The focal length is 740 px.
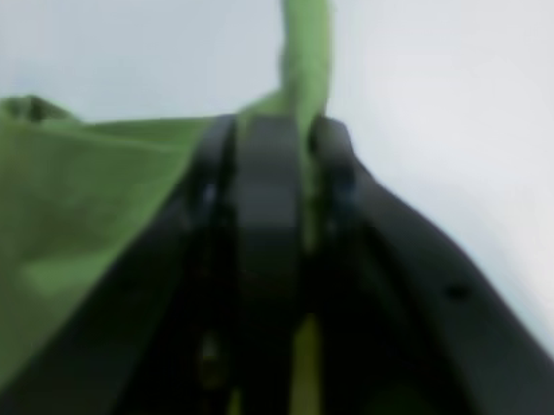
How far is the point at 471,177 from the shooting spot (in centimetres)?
17.4

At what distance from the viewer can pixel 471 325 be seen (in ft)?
0.251

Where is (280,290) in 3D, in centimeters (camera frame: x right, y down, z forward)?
(0.0, 1.0, 9.0)

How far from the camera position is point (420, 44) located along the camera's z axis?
0.176 meters

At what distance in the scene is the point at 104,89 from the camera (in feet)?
0.618

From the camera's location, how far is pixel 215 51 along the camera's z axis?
18.4 cm

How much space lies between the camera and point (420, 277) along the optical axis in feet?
0.274

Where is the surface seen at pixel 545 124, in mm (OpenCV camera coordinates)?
(63, -19, 172)

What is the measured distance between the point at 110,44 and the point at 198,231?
11.0 centimetres

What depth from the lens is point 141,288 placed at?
84mm

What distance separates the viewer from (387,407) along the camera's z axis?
8.6 cm

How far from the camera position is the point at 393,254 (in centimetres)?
8.8

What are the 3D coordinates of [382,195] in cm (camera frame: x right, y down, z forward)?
(1.4, -0.2, 10.0)
